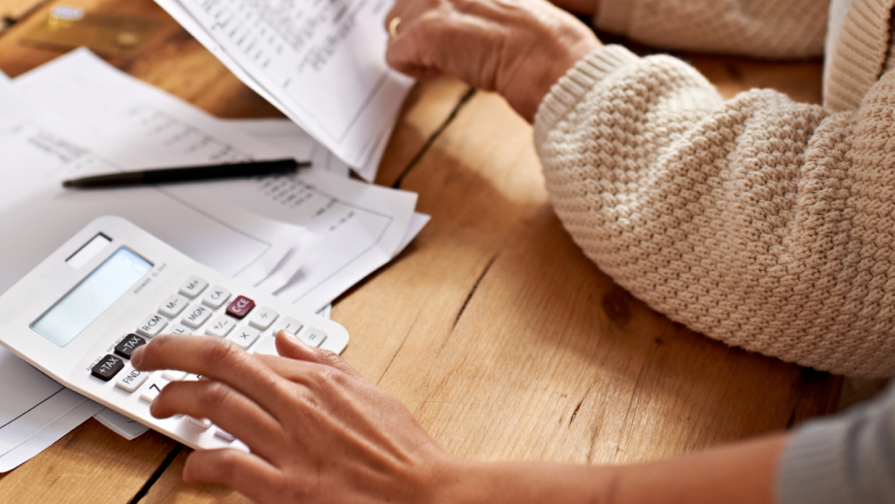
How much distance separates the camera from the point at (676, 150)?
A. 53 centimeters
B. 20 centimeters
C. 32 centimeters

A. 53 centimeters

How much distance separates the camera from the cream knitted cardigan?
A. 29 centimeters
B. 50 centimeters

B. 50 centimeters

How much distance separates the camera from the black pen?
A. 60 centimeters
B. 101 centimeters

A. 60 centimeters

How much distance separates the camera from the point at (467, 126)?
A. 556 centimeters
B. 67 centimeters
C. 275 centimeters
D. 136 centimeters

B. 67 centimeters

How much distance separates the camera from the point at (472, 212)?
A. 146 centimeters
B. 94 centimeters
C. 61 centimeters
D. 225 centimeters

C. 61 centimeters

How much distance separates the camera from the point at (377, 325)?
A. 32 centimeters
B. 53 centimeters

B. 53 centimeters

Using depth, how far is the cream knitted cardigan at (778, 161) from the black pen at (188, 175)?
A. 32 centimeters
B. 51 centimeters

A. 32 centimeters

